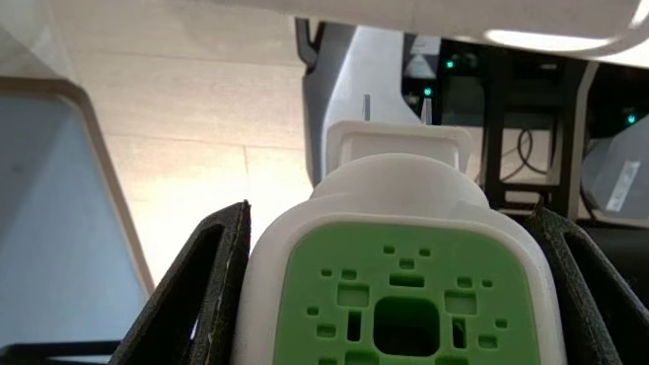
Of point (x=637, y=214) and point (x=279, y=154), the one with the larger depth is point (x=279, y=154).
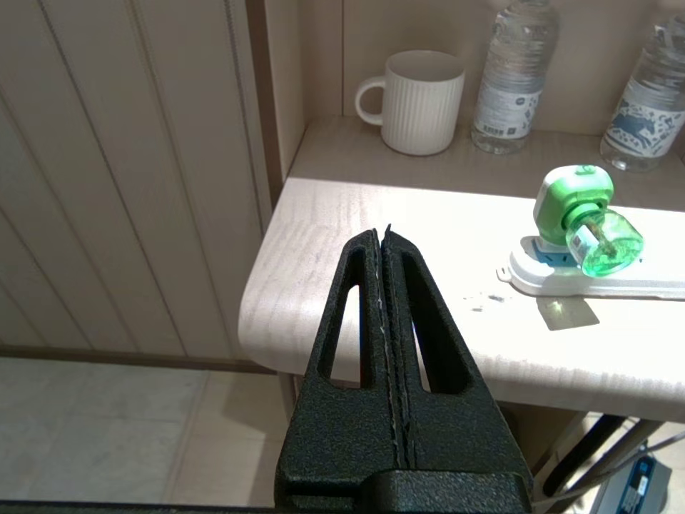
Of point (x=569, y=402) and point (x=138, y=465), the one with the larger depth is point (x=138, y=465).
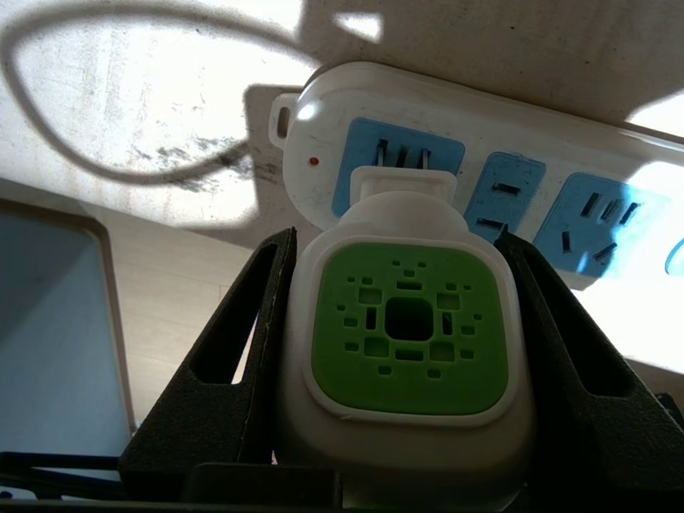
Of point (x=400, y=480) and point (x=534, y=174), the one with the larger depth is point (x=534, y=174).
